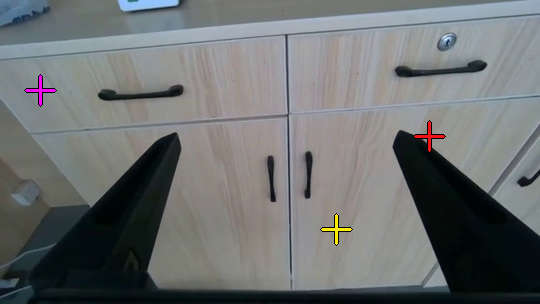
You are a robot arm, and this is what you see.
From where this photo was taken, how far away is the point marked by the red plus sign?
The point marked by the red plus sign appears at a camera distance of 52.3 cm.
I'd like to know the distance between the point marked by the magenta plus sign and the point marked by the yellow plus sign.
The Euclidean distance from the point marked by the magenta plus sign to the point marked by the yellow plus sign measures 66.1 cm.
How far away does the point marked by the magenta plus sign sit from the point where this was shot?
In camera coordinates, the point marked by the magenta plus sign has a depth of 40.8 cm.
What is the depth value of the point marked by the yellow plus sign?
The distance between the lens and the point marked by the yellow plus sign is 71.3 cm.
